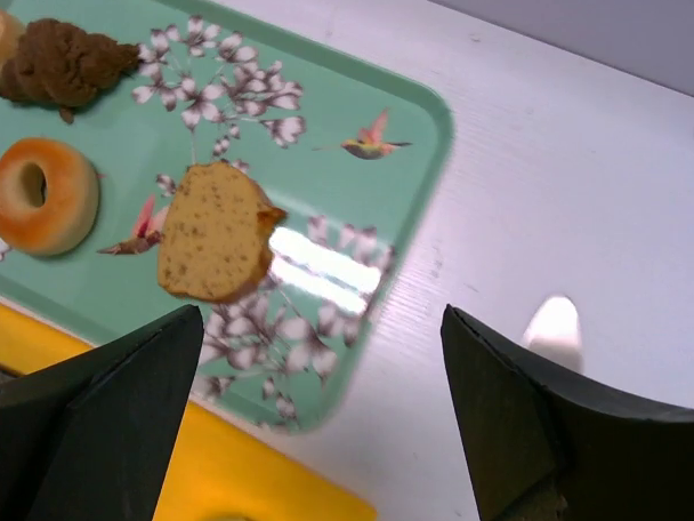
So how far away from us is the point at (x=231, y=222) in this picture?
[A] 41.6 inches
[B] 20.0 inches
[C] 28.8 inches
[D] 13.8 inches
Answer:
[D]
Tell me if the point at (x=253, y=510) is beyond 20 inches from the camera.
[A] Yes
[B] No
Answer:
[B]
Say the depth of the point at (x=301, y=497).
[A] 8.8 inches
[B] 13.1 inches
[C] 5.9 inches
[D] 3.9 inches
Answer:
[B]
What depth would a depth sensor at the camera report for the point at (x=571, y=8)?
[A] 14.4 inches
[B] 9.5 inches
Answer:
[A]
